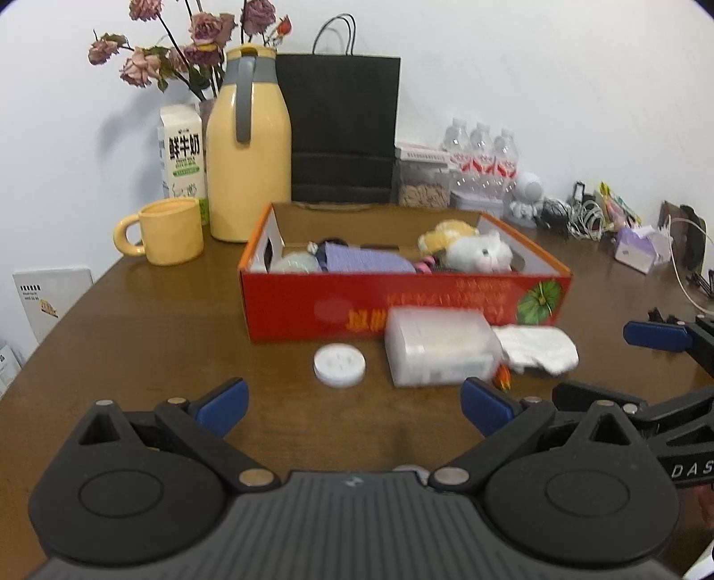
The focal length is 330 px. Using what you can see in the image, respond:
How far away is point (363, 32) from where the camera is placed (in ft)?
1.79

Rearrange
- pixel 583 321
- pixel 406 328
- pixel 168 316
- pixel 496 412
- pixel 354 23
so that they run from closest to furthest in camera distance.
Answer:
pixel 496 412 < pixel 406 328 < pixel 168 316 < pixel 583 321 < pixel 354 23

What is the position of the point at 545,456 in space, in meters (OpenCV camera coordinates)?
(0.043, 0.036, 0.060)

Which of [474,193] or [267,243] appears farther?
[474,193]

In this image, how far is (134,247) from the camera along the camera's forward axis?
0.42 metres

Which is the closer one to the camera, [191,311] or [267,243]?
[191,311]

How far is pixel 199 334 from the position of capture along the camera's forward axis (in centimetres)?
29.2

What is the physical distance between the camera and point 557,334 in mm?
304

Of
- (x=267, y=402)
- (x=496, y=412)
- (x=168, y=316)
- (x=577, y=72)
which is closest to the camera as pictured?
(x=496, y=412)

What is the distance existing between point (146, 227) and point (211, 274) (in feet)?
0.41

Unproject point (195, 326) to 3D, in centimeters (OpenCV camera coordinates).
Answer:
(-15.8, 2.8, 30.2)

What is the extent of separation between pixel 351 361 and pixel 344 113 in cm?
48.1

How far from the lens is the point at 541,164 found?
72.3 centimetres

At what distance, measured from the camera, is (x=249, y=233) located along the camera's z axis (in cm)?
48.8

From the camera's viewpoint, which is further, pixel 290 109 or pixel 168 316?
pixel 290 109

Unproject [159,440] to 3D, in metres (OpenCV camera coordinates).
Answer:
(-0.059, 0.042, 0.081)

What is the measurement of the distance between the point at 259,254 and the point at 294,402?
0.498 ft

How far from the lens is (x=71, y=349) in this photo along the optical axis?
0.25 m

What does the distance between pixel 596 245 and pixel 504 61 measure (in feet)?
1.67

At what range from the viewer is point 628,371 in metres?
0.27

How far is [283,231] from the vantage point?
1.518 feet

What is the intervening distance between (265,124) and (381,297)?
325 mm

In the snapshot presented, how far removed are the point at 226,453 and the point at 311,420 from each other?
16.0 centimetres
